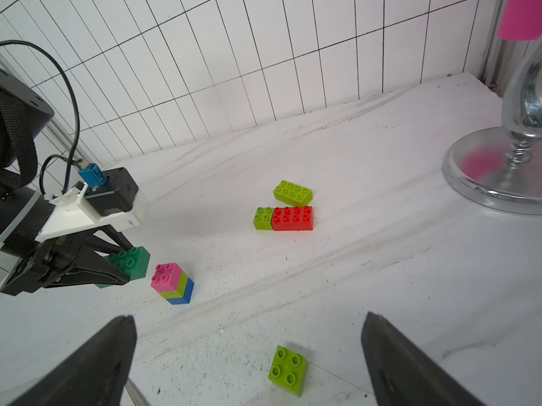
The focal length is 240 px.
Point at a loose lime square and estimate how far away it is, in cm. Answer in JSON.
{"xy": [287, 370], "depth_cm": 24.9}
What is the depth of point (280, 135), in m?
0.61
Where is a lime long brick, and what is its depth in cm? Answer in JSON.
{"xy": [292, 193], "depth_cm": 42.3}
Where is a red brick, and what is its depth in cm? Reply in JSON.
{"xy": [292, 218], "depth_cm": 37.9}
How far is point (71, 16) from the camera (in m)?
0.59
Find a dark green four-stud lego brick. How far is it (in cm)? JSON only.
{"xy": [131, 261], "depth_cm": 29.6}
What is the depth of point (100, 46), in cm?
62.8
